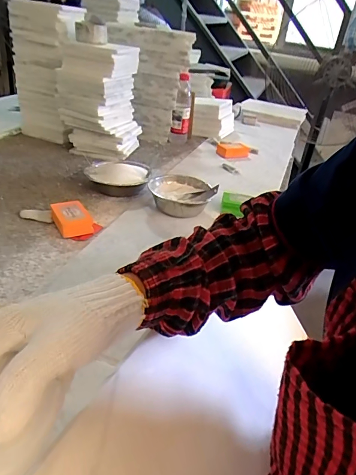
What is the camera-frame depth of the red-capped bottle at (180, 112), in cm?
125.8
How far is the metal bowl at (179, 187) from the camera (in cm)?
84.2
